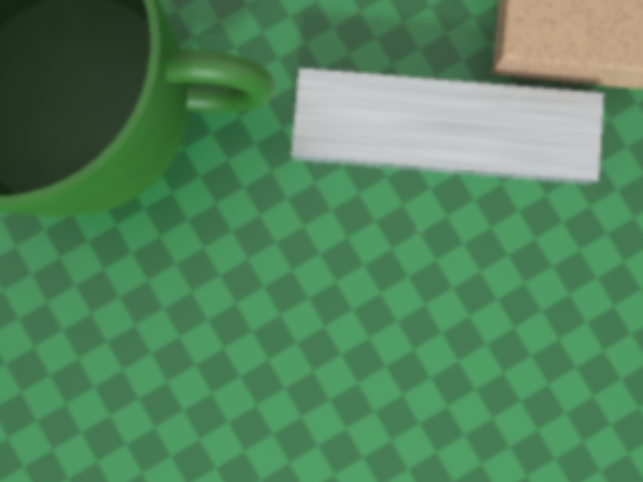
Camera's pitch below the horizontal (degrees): 86
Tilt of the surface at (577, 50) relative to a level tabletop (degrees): 2
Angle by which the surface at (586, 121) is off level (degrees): 0
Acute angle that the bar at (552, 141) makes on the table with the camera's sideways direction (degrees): 5
